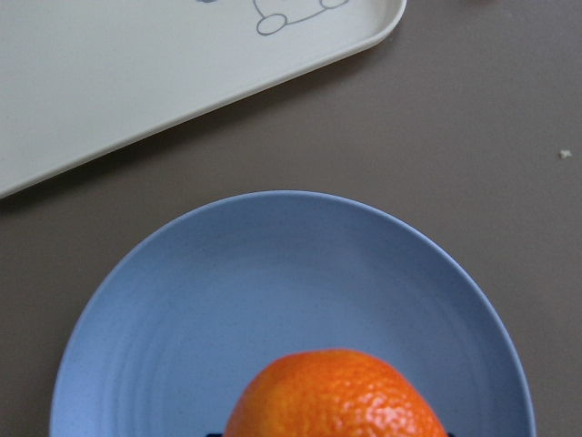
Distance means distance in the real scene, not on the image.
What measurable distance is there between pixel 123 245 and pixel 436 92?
0.657 ft

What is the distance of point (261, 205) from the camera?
212 mm

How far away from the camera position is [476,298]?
201 millimetres

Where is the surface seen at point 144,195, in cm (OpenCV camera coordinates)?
(-8.6, -1.3, 24.4)

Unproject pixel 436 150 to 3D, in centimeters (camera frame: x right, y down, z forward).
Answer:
(8.1, -3.7, 23.7)

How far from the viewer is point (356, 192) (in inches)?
9.30

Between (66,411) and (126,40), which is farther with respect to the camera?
(126,40)

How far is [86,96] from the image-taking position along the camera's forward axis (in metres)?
0.253

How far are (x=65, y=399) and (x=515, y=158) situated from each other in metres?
0.265

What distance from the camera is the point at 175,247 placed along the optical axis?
215 millimetres

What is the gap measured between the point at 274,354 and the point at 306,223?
71mm

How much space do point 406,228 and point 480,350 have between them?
2.67 inches

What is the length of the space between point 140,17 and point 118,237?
0.136 m

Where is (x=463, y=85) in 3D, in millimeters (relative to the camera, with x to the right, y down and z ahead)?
(98, -76, 242)

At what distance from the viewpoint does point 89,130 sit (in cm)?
24.9

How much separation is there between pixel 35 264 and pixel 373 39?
9.24 inches

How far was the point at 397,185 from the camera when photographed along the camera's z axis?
0.771ft

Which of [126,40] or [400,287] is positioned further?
[126,40]

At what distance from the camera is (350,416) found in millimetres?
145

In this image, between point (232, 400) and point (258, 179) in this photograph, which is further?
point (258, 179)

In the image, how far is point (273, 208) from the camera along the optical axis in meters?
0.213
